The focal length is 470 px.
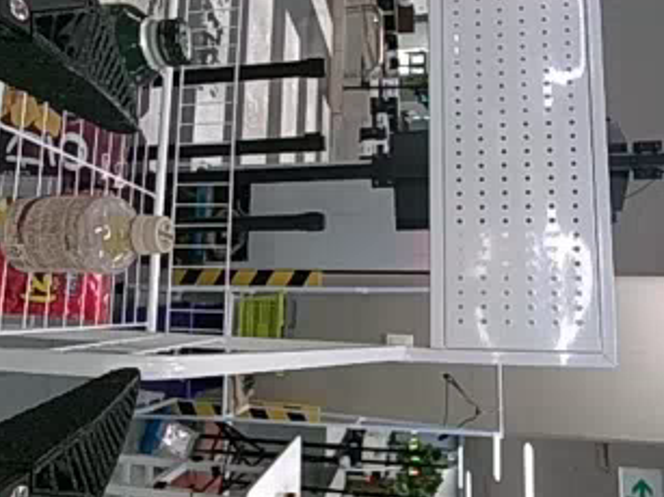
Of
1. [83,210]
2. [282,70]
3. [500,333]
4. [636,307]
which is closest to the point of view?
[83,210]

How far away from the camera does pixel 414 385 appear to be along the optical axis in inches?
82.94

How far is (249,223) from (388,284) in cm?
75.4

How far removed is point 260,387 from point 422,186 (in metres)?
1.31

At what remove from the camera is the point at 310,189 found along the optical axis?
236.4 centimetres

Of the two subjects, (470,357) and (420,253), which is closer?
(470,357)

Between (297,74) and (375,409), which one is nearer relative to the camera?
(297,74)

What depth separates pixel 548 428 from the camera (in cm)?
201.3

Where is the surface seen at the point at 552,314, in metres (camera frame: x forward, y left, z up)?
(0.509, -0.238, -0.071)

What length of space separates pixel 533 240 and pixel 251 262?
194.7cm

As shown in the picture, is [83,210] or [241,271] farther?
[241,271]

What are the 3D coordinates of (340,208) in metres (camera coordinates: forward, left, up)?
(2.305, -0.042, 0.196)

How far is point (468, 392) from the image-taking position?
2.07 meters

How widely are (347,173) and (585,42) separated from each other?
3.314 ft

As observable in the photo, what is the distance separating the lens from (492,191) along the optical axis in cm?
53.3

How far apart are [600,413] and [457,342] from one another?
187.1cm

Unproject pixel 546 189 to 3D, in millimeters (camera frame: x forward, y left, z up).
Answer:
(525, -238, 66)

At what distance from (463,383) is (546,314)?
1.69 metres

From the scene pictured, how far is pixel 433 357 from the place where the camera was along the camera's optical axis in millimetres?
518

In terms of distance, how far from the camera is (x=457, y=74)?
0.56 m

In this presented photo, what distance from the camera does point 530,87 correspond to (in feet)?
1.78

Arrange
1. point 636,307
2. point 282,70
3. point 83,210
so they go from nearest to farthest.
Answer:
point 83,210, point 282,70, point 636,307

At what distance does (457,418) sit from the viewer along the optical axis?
205.5cm
